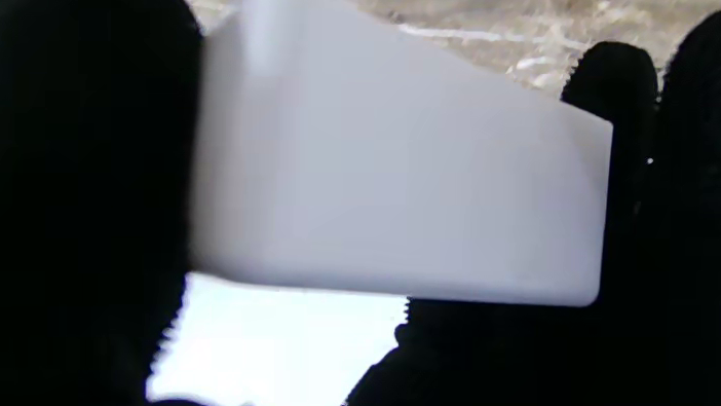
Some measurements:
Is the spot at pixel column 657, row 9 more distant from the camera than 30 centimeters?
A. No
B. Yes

A.

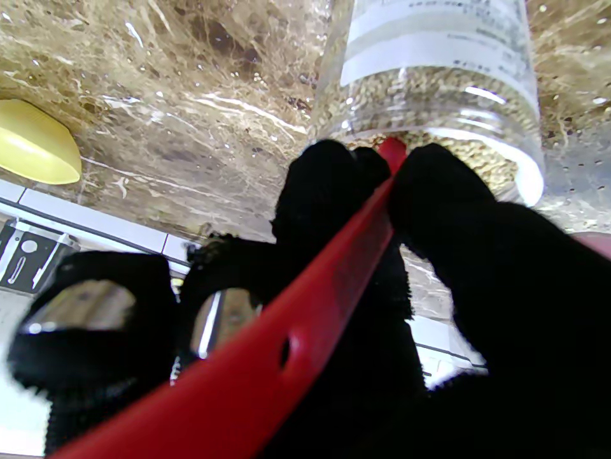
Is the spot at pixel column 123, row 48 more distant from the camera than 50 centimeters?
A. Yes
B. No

B.

